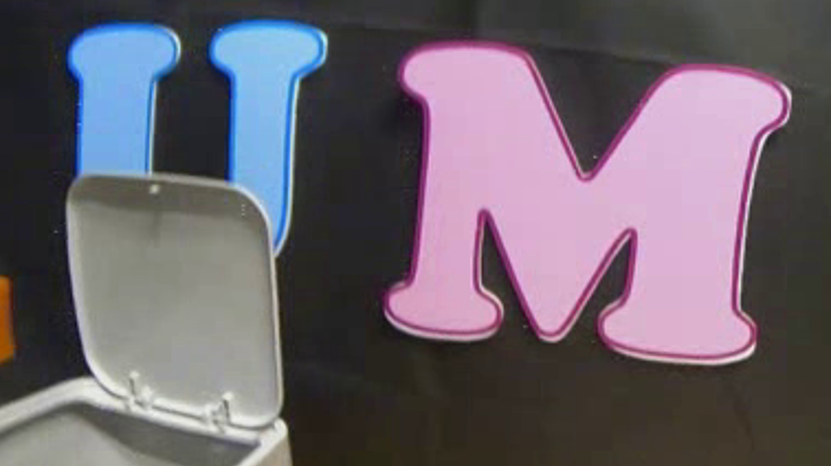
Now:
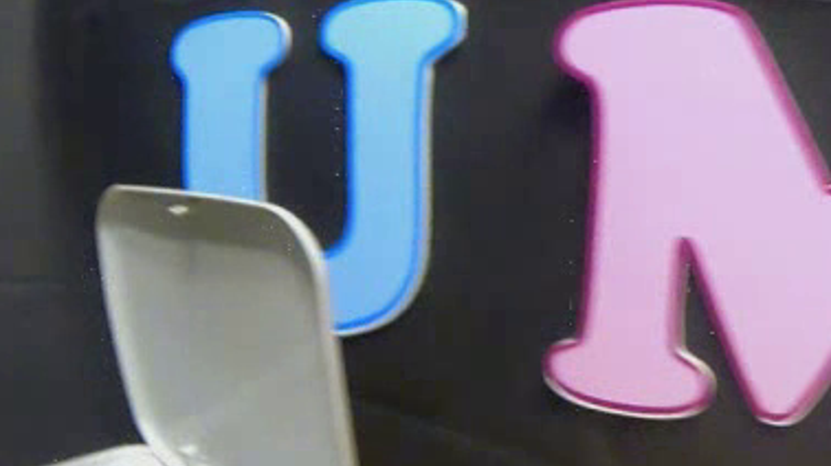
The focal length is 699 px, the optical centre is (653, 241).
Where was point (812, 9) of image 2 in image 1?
[576, 57]
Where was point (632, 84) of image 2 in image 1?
[450, 103]
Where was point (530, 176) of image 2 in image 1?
[372, 166]
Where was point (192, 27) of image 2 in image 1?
[89, 33]
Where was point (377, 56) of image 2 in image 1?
[255, 71]
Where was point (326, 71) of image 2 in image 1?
[213, 80]
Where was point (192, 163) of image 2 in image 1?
[85, 148]
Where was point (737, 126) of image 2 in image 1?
[519, 134]
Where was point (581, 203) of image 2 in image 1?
[408, 185]
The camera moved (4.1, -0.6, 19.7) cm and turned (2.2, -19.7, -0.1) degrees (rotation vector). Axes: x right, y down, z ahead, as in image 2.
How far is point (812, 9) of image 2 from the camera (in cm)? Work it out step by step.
In image 1: (576, 57)
Lens distortion: too large to triangulate
Estimated depth ≈ 38.5 cm
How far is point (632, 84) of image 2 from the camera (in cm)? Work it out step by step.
In image 1: (450, 103)
Lens distortion: too large to triangulate
Estimated depth ≈ 41.7 cm
